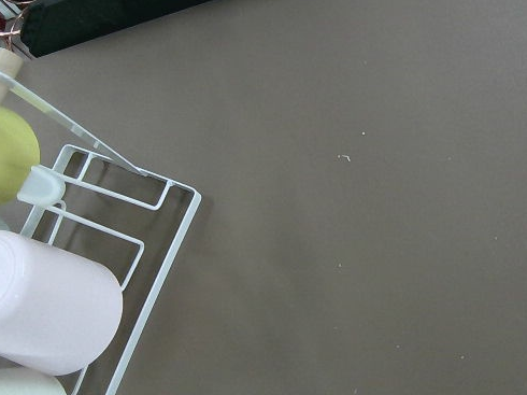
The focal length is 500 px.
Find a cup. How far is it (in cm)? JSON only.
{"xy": [47, 305], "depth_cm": 27.0}
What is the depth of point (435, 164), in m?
0.416
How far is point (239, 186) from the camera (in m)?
0.427
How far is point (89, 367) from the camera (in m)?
0.399
